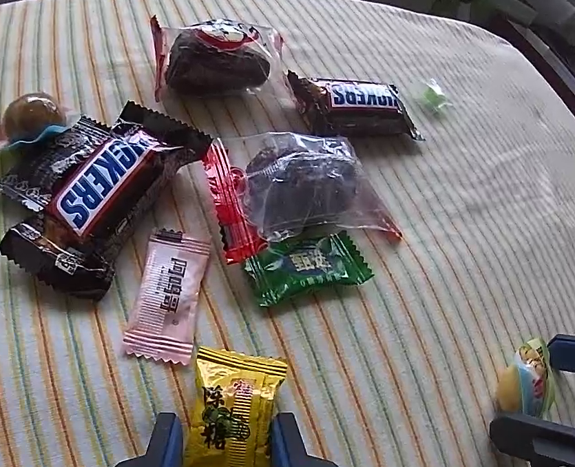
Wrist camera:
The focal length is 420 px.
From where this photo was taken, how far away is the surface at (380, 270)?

6.8 in

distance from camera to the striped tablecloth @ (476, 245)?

8.1 in

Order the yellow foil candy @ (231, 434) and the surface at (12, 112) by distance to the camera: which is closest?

The yellow foil candy @ (231, 434)

